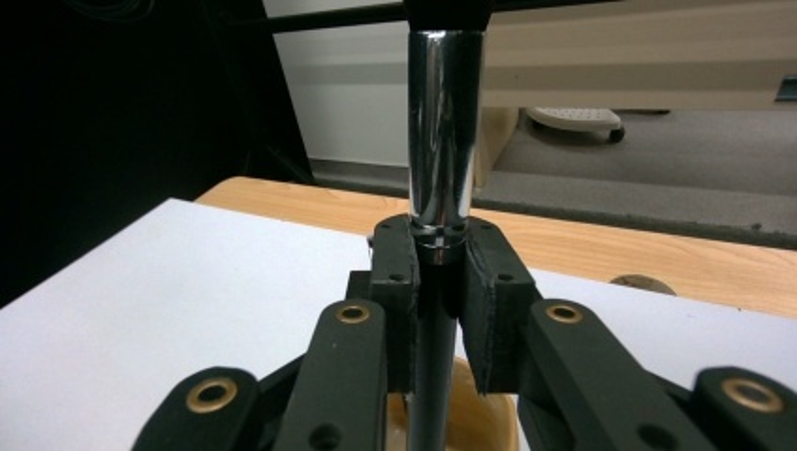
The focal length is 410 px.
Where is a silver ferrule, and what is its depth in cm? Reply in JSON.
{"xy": [444, 51], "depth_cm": 7.1}
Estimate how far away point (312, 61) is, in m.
1.510
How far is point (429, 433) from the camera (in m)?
0.097
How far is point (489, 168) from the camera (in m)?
1.632
